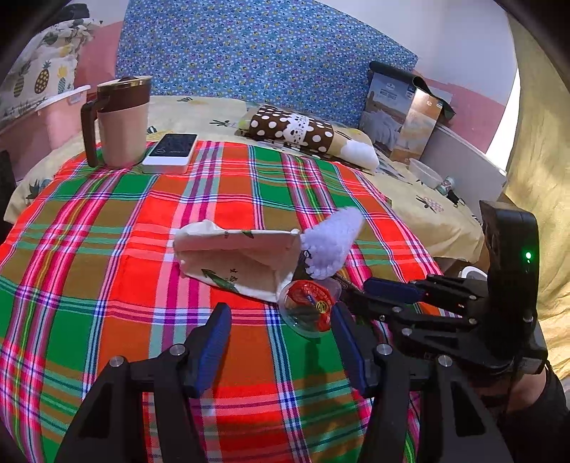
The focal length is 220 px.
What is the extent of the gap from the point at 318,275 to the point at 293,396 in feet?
0.274

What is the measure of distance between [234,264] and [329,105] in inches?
56.43

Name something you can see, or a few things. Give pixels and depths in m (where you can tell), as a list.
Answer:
- cream cloth pouch (236, 256): 0.162 m
- white phone (170, 151): 0.278 m
- polka-dot pillow (292, 130): 0.637 m
- red label (309, 306)
- brown lid (124, 95): 0.171 m
- plaid cloth (106, 249): 0.149 m

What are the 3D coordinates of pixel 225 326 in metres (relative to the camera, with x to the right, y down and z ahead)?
(-0.029, 0.040, 0.106)

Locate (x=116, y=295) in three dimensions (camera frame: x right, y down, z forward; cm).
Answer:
(-12.5, 3.4, 12.8)

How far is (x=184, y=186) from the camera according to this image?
23.7 centimetres

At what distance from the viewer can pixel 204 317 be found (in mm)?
140

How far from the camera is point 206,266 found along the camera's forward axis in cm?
15.9

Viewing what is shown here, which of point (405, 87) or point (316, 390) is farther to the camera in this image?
point (405, 87)

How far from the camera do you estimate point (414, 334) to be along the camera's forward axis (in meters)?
0.109

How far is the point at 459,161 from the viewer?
2.964 ft

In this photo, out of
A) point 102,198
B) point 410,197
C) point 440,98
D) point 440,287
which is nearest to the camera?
point 440,287

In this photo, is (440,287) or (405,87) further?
(405,87)

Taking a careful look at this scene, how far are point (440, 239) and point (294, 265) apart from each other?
0.818 meters

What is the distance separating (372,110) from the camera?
110.8 centimetres

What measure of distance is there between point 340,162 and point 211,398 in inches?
29.52

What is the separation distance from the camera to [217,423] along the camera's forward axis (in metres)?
0.094

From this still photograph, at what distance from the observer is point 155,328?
4.90 inches
